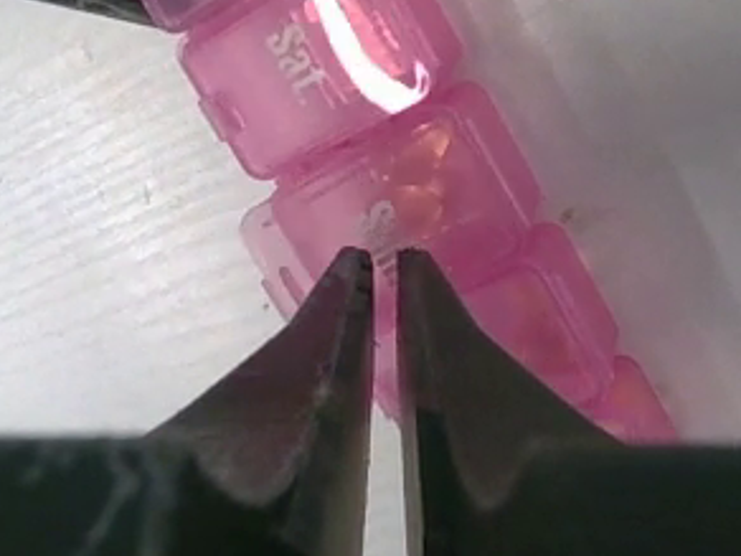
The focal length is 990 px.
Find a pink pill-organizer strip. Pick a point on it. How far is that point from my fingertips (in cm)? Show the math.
Where the fingertips would meet: at (385, 269), depth ≈ 14.9 cm
Pink pill-organizer strip: at (321, 54), depth ≈ 15.5 cm
Forward = object depth − fingertip depth = 15.5 − 14.9 = 0.6 cm
Right of the fingertips ≈ -1.0 cm
Down from the fingertips ≈ -3.3 cm
Total distance = √(forward² + right² + down²) = √(0.6² + (-1.0)² + (-3.3)²) = 3.5 cm
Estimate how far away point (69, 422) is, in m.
0.232
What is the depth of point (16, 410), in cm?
23.7
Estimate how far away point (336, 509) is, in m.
0.088
